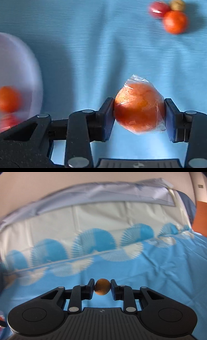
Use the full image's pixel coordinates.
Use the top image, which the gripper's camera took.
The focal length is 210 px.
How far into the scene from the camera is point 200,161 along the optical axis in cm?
6.1

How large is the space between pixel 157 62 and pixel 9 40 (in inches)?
8.67

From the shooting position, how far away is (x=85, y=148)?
7.5 cm

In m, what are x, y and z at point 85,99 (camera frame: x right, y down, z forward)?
(-0.024, 0.020, 0.274)

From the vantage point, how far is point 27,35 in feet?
1.024

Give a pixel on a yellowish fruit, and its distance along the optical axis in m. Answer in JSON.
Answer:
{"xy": [178, 5], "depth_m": 0.282}

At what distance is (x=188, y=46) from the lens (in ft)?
0.927

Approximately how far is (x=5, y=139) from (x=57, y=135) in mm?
28

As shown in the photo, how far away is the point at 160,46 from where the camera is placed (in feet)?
0.942

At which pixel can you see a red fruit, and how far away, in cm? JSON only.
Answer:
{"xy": [158, 9], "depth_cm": 28.4}

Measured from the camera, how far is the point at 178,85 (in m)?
0.270

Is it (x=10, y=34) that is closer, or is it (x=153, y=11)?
(x=153, y=11)

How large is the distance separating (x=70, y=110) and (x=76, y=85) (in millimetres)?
34

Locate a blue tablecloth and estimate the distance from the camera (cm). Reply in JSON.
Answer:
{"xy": [91, 23], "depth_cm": 30.7}

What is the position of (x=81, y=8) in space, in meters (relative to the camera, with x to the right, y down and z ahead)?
(-0.039, -0.121, 0.317)

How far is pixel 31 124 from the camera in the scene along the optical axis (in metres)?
0.096

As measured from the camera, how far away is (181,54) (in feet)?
0.921

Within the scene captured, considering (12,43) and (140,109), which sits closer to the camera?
(140,109)

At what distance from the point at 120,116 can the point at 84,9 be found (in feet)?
0.763

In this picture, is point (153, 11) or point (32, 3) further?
point (32, 3)
